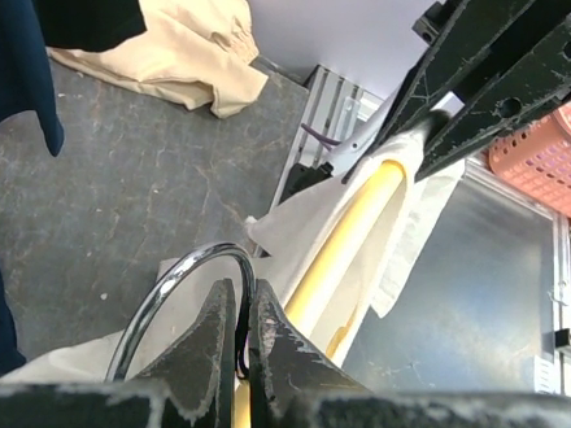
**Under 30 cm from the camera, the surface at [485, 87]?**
Yes

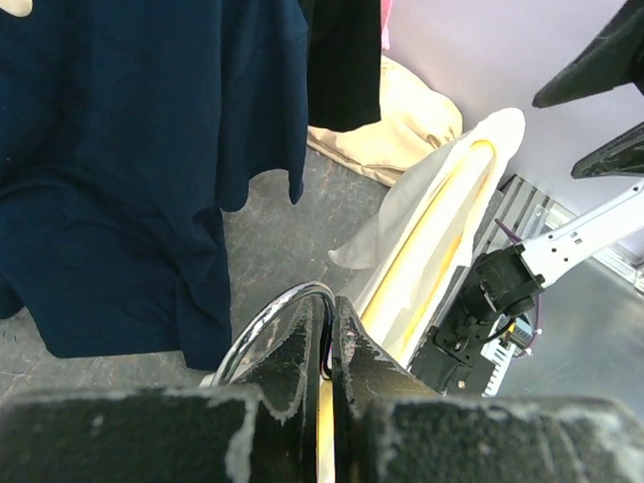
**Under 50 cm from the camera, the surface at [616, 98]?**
No

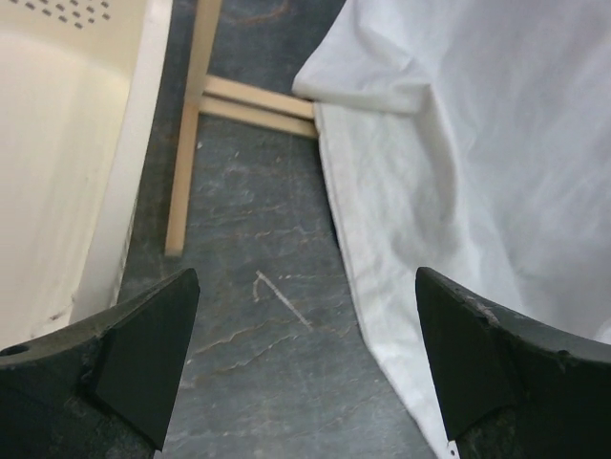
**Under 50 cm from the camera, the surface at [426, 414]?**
Yes

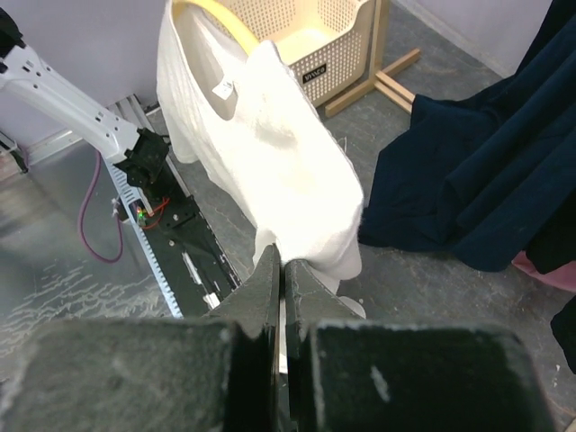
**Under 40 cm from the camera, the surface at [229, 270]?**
No

